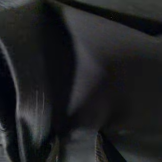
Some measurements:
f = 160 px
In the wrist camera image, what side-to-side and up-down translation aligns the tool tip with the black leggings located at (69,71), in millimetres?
left 4 mm, up 40 mm

